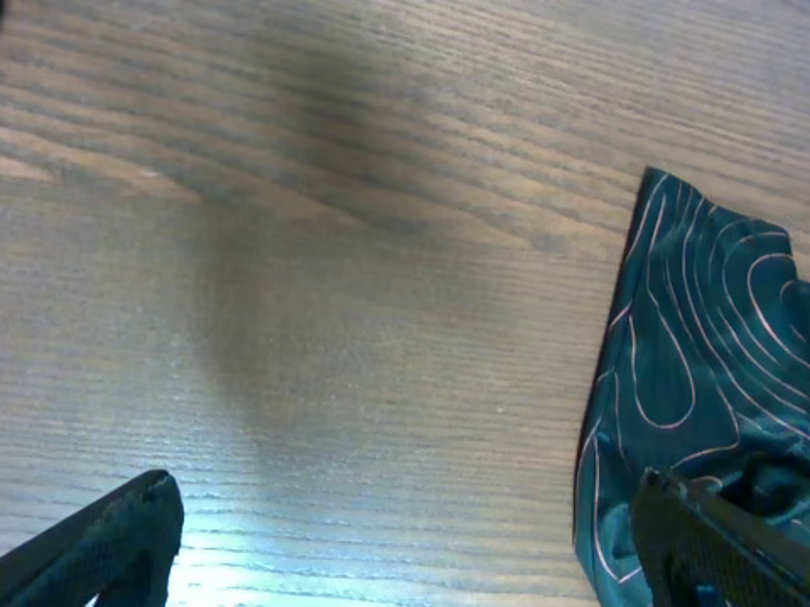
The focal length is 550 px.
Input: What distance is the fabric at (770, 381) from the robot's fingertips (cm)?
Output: The gap between the jaw tips and the fabric at (770, 381) is about 29.0 centimetres.
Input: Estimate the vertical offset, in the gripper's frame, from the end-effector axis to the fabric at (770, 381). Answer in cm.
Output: The up/down move of the end effector in its own frame that lines it up with the fabric at (770, 381) is 10.0 centimetres down.
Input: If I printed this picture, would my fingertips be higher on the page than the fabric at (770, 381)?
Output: No.
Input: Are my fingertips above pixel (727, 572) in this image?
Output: Yes.
